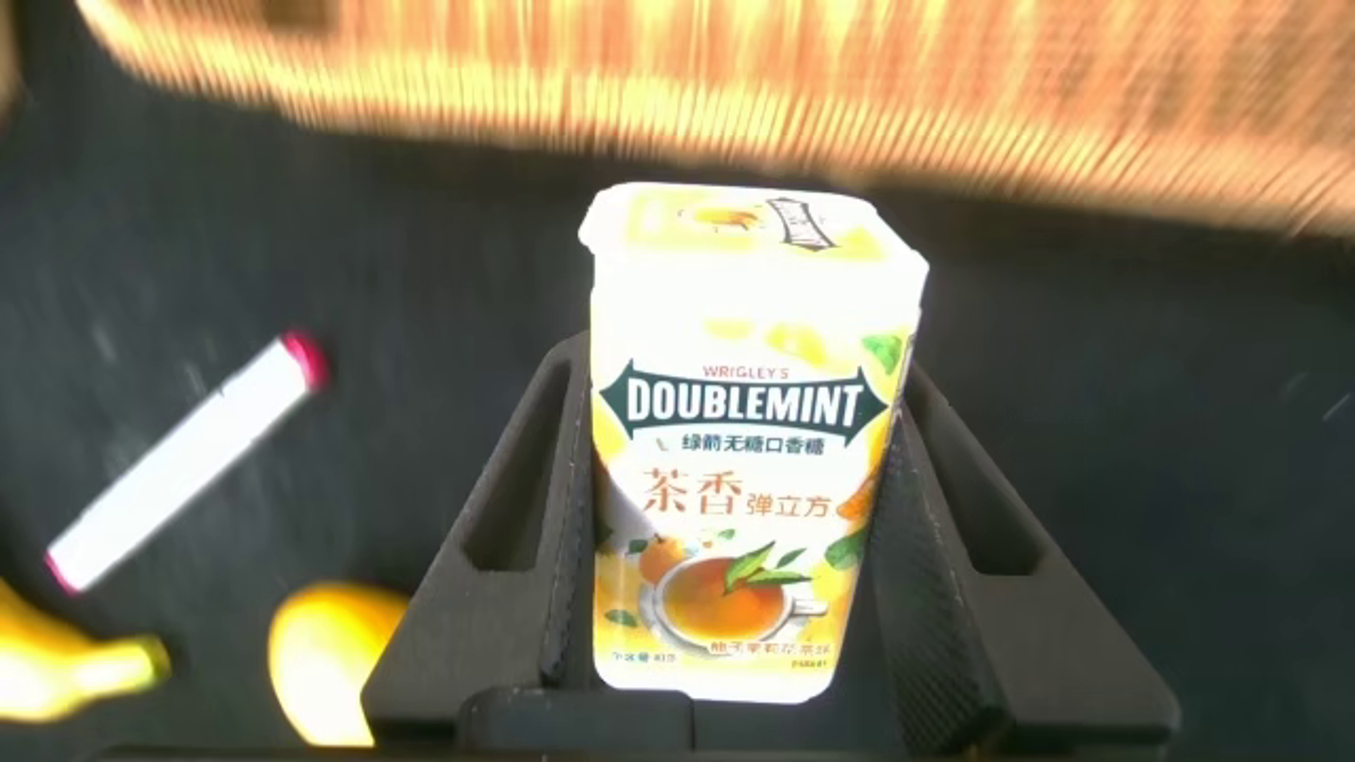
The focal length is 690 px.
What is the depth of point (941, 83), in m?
0.212
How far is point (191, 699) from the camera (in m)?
0.299
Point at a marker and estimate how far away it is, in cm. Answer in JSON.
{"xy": [280, 379], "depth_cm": 25.3}
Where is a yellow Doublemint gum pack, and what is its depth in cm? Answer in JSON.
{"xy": [759, 282], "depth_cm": 7.9}
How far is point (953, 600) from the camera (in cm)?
7.7
